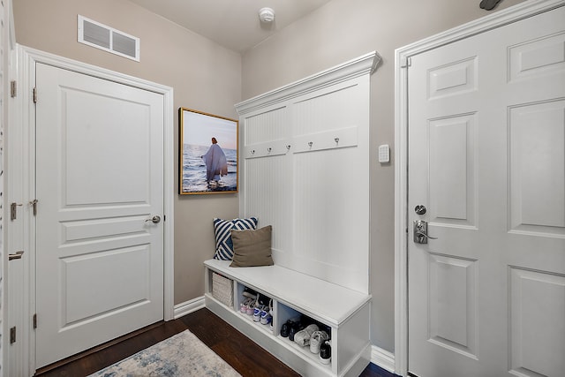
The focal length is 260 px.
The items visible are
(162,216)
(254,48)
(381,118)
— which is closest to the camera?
(381,118)

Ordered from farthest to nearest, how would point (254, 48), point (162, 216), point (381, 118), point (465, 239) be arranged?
point (254, 48)
point (162, 216)
point (381, 118)
point (465, 239)

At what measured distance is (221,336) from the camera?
2062 mm

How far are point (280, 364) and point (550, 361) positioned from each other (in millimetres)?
1459

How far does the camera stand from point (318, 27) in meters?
2.13

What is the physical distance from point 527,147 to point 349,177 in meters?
0.97

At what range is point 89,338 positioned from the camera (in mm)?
1885

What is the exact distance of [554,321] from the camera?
1.21m

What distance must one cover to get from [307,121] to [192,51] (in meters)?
1.34

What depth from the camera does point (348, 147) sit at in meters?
1.90

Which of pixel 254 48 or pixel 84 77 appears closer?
pixel 84 77

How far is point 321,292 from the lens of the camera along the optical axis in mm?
1839

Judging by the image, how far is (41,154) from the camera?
1.70m

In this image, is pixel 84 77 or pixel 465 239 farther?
pixel 84 77

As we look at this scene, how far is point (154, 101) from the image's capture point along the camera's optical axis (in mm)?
2211

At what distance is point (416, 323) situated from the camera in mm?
1614

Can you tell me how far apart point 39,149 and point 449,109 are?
2595mm

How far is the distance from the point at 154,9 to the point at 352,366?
3.09 metres

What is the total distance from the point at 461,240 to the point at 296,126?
147cm

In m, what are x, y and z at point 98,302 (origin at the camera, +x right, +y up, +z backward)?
(-1.39, -0.86, -1.93)

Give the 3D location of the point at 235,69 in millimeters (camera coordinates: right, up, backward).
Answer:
(-522, 1317, -2822)

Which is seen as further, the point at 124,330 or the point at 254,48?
the point at 254,48

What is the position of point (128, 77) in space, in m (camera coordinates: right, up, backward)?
(-1.23, 0.89, -2.04)
